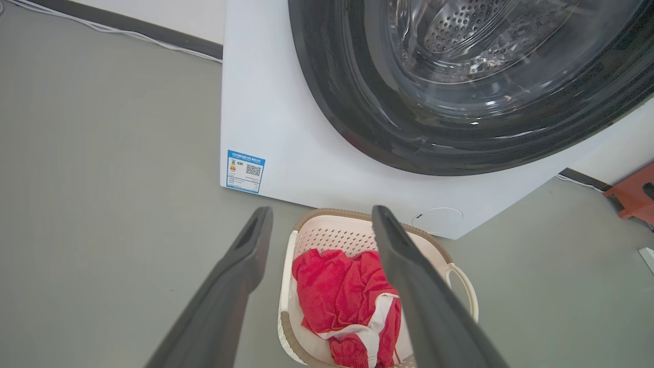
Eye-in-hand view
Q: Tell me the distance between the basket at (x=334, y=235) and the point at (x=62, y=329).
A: Around 0.440 m.
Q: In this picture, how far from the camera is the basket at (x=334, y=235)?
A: Around 0.502 m.
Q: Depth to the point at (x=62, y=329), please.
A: Around 0.330 m.
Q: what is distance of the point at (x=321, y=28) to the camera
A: Around 0.324 m.
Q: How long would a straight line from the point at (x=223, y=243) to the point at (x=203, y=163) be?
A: Around 0.213 m.
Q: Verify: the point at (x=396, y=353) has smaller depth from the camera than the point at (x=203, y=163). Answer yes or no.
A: Yes.
